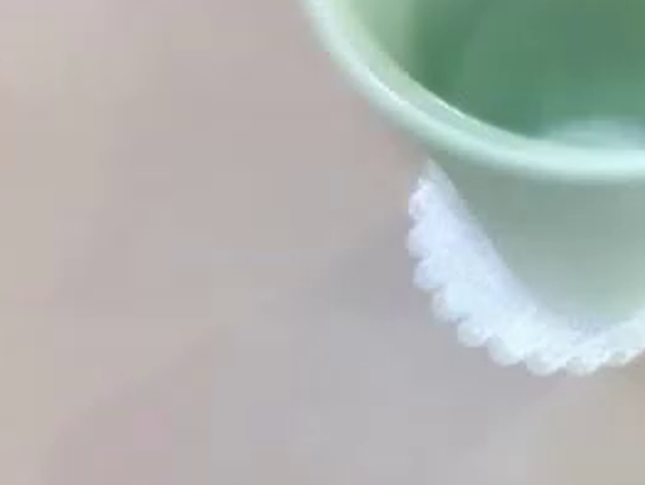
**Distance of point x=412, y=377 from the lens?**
around 27.0 centimeters

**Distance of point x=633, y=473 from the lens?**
around 24.3 centimeters

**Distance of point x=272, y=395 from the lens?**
around 28.1 centimeters

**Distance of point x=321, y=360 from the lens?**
around 28.0 centimeters

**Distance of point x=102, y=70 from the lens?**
around 33.4 centimeters

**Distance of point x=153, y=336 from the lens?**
around 29.9 centimeters

